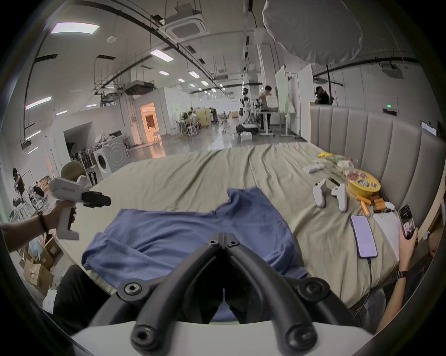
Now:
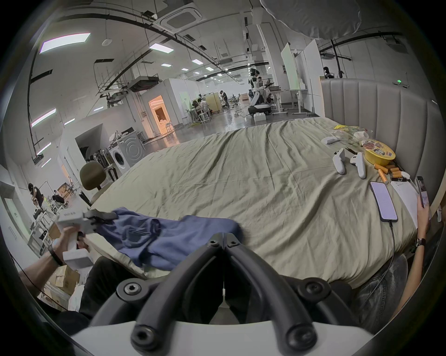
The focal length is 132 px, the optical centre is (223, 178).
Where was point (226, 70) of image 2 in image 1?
[221, 86]
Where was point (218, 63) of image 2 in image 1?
[213, 78]
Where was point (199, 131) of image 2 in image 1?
[185, 144]
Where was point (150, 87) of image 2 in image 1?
[144, 93]
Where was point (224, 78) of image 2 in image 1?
[217, 94]
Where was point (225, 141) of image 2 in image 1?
[206, 161]
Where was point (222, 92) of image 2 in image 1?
[212, 109]
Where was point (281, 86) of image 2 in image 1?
[271, 108]
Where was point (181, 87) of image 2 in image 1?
[174, 98]
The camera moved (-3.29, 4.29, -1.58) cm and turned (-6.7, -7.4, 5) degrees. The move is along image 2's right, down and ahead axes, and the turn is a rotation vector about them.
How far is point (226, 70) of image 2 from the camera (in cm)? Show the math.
Same point in image 1: (221, 86)
Lens distortion: too large to triangulate
Depth ≈ 565.8 cm
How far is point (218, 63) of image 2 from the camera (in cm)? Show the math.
Same point in image 1: (213, 78)
Lens distortion: too large to triangulate
Depth ≈ 552.7 cm
